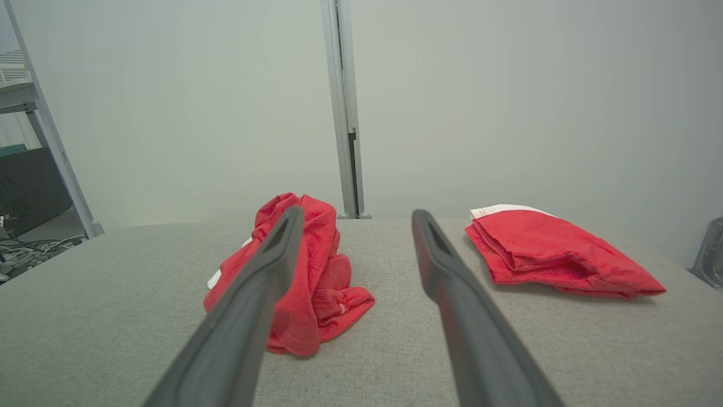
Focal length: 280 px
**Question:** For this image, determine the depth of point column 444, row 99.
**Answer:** Approx. 70.9 centimetres.

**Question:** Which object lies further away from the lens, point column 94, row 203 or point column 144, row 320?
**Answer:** Point column 94, row 203.

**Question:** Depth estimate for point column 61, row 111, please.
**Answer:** Approx. 86.3 centimetres.

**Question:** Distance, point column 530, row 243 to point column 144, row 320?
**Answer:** Approx. 46.0 centimetres.

